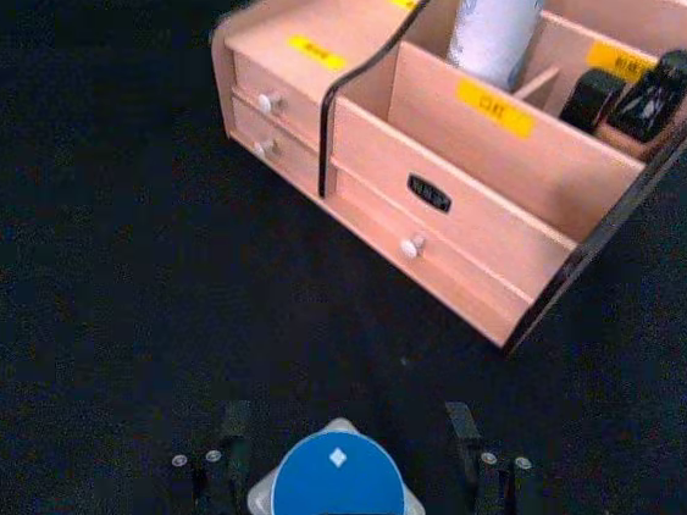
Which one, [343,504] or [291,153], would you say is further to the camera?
[291,153]

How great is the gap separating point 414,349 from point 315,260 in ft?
0.293

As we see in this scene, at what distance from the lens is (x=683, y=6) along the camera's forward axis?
0.943ft

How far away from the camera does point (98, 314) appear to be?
29.2 centimetres

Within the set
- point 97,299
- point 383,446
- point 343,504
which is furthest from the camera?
point 97,299

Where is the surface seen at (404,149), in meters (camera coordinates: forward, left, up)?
(0.271, -0.034, 0.060)

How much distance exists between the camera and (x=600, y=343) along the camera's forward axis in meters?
0.303

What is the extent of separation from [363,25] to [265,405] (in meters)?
0.278

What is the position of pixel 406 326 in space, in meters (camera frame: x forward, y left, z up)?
(0.301, -0.039, -0.043)

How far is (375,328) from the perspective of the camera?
29.9 centimetres

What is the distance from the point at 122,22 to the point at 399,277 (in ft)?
1.373

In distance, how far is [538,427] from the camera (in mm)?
268

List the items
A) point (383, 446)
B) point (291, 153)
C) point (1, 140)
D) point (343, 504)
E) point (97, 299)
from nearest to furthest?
point (343, 504), point (383, 446), point (97, 299), point (291, 153), point (1, 140)

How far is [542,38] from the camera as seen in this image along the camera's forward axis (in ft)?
0.989

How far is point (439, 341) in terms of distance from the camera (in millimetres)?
296

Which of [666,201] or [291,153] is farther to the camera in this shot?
[666,201]

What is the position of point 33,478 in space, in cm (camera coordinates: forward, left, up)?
(23.3, 15.7, -11.2)

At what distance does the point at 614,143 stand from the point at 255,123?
0.794 feet

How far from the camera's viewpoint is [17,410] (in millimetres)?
253

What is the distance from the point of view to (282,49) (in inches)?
13.10

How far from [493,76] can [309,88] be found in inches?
4.42

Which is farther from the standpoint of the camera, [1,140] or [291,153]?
[1,140]

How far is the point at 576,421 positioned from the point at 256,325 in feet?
0.630
